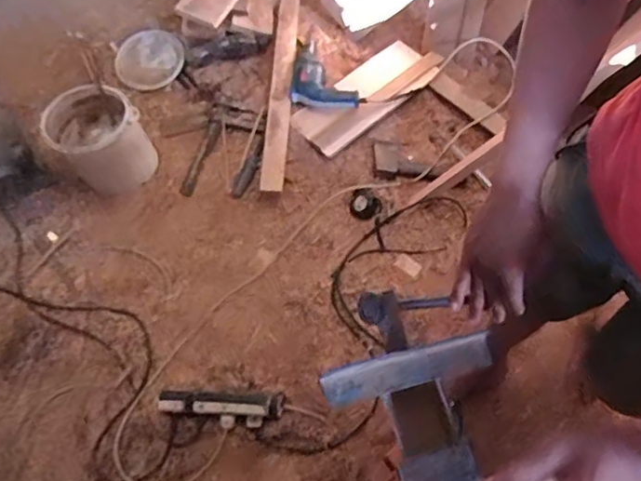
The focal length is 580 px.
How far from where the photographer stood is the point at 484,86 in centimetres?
163.3

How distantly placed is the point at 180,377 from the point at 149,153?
0.58 meters

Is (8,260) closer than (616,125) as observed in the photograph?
No

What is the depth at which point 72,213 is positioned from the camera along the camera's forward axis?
5.299ft

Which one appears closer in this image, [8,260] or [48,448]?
[48,448]

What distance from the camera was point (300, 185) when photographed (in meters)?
1.57

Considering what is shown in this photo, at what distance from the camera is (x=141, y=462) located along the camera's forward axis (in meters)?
1.37

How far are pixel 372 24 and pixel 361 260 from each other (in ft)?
2.53

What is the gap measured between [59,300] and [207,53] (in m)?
0.80

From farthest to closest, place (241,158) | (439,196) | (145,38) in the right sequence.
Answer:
(145,38) → (241,158) → (439,196)

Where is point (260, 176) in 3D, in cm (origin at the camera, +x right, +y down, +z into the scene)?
(-14.5, -16.8, 157.3)

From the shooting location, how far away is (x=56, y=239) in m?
1.60

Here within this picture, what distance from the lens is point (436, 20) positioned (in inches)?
64.29

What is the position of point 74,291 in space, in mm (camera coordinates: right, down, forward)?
(-572, 122, 1546)

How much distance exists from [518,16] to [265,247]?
992 millimetres

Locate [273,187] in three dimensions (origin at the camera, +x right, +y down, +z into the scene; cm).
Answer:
(-11.2, -14.0, 157.3)

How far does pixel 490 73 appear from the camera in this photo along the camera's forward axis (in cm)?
163.9

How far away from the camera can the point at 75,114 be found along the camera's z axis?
5.361 ft

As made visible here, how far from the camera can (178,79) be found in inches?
70.74

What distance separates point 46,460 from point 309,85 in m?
1.08

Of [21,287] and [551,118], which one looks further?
[21,287]

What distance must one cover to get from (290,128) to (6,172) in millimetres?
678

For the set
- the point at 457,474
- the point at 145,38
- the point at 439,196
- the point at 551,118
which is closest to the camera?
the point at 457,474
